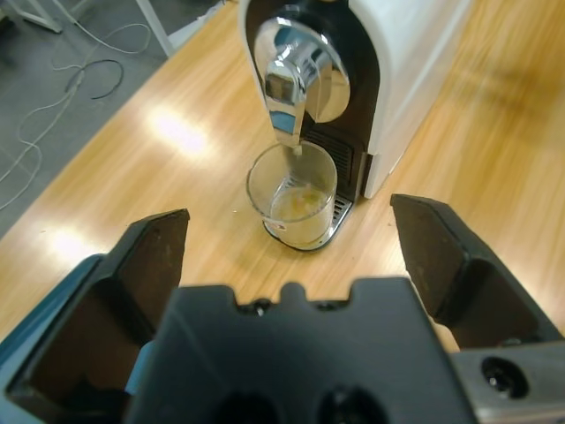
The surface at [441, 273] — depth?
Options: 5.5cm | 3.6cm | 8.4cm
8.4cm
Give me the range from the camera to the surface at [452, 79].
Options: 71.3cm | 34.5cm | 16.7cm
34.5cm
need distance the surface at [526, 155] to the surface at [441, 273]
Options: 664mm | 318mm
318mm
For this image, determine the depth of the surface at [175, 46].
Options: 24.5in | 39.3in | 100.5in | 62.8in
62.8in
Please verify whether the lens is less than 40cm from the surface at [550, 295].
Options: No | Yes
Yes
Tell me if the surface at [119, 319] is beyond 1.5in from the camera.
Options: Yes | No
Yes
